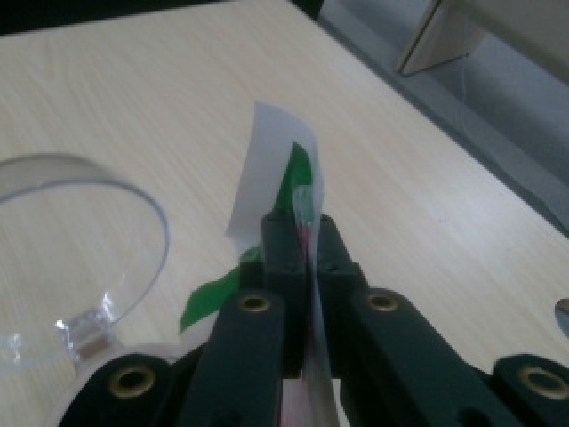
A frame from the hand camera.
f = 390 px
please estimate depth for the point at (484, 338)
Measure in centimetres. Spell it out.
thirty-two centimetres

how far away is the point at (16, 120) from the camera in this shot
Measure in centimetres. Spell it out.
thirty-two centimetres

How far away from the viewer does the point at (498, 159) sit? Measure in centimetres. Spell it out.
one hundred thirty-six centimetres

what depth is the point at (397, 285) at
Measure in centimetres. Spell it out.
thirty-three centimetres

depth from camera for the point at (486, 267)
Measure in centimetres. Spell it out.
thirty-six centimetres

